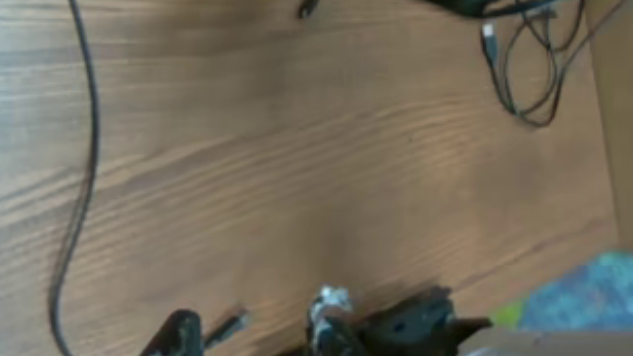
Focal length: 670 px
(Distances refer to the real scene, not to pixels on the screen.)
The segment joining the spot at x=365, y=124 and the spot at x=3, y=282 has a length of 37.8 cm.
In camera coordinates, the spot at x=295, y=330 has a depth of 63.8 cm.
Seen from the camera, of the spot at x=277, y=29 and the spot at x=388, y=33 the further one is the spot at x=388, y=33.
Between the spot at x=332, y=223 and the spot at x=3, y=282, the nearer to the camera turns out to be the spot at x=3, y=282.
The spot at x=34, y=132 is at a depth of 48.0 cm.
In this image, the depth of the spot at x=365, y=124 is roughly 69.6 cm.
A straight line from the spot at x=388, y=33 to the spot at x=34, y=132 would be 39.3 cm long.
